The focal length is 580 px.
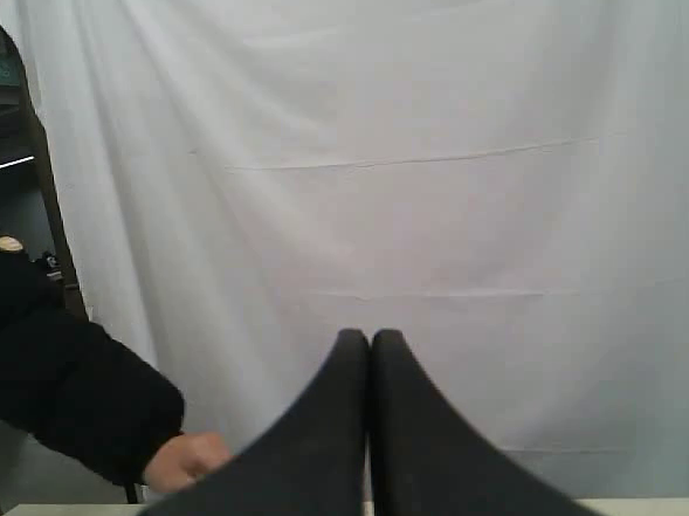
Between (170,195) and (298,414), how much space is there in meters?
1.184

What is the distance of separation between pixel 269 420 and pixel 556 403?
575 mm

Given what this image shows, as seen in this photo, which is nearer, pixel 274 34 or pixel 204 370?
pixel 274 34

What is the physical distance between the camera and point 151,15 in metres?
1.120

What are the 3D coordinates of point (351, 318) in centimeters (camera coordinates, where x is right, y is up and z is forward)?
(1.4, -11.9, 113.9)

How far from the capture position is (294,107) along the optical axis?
1068 millimetres

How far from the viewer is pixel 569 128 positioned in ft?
3.063

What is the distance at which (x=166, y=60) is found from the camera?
1.126m

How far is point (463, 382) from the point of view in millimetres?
1095

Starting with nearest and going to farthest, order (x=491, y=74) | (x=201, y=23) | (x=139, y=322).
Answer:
(x=491, y=74) < (x=201, y=23) < (x=139, y=322)

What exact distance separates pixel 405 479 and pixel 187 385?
131.0 centimetres

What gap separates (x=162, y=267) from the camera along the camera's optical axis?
1.253 m

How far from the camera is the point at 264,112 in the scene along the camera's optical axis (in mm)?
1089

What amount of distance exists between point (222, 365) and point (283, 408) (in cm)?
16.2

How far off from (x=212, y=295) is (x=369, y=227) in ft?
1.256

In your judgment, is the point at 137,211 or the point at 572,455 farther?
the point at 137,211

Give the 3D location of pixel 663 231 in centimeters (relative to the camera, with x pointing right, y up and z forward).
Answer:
(51.2, 4.4, 92.2)

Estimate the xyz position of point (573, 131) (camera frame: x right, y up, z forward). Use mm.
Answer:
(376, 207, 933)

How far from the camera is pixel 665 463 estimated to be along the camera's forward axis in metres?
1.007

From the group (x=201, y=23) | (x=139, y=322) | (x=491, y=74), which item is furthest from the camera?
(x=139, y=322)

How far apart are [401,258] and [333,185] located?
187 millimetres

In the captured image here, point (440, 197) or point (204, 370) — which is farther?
point (204, 370)

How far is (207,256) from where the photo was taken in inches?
47.69
